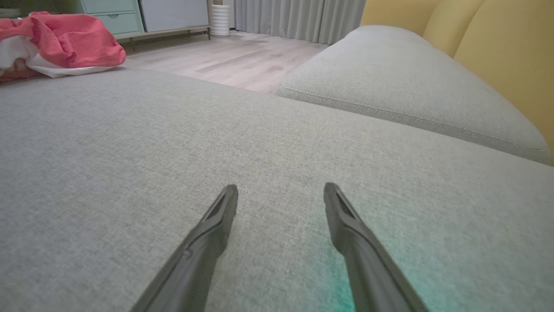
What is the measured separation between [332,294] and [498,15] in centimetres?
121.2

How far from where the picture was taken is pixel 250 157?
0.151 m

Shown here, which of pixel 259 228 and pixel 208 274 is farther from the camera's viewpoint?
pixel 259 228

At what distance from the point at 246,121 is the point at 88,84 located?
0.222 m

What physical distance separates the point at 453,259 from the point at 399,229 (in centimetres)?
2.7

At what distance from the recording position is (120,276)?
0.281 feet

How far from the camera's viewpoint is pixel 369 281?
0.061 m

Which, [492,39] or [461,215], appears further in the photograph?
[492,39]

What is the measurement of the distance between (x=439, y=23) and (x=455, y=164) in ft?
6.504

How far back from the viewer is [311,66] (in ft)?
1.696

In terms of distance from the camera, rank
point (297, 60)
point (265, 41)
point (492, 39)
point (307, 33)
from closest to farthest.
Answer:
point (492, 39), point (297, 60), point (265, 41), point (307, 33)

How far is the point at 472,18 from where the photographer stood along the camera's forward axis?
3.366 ft

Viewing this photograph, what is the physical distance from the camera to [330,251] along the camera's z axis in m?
0.100

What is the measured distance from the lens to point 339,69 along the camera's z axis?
0.485 metres

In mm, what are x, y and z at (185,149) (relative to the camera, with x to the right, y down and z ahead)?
(-66, -17, 153)

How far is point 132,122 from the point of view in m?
0.180

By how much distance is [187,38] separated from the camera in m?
2.674

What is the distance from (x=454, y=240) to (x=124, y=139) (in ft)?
0.734

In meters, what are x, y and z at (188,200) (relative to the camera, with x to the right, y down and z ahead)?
(-0.049, 0.015, 0.117)

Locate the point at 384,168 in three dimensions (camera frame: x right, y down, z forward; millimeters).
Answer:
(78, -3, 156)

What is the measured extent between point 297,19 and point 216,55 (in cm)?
180.7

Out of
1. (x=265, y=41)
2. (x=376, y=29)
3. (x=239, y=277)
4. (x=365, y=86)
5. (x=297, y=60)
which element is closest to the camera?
(x=239, y=277)

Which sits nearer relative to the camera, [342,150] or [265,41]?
[342,150]
